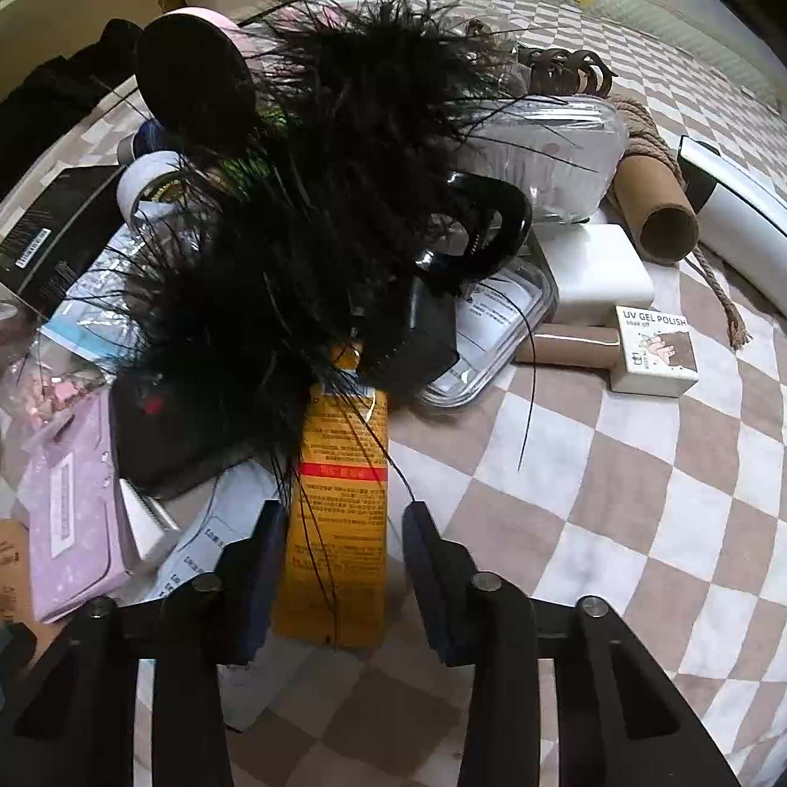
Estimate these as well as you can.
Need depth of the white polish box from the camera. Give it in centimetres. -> 10.8 centimetres
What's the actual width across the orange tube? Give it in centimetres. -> 3.0 centimetres
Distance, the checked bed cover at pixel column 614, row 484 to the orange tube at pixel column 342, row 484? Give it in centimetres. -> 10.0 centimetres
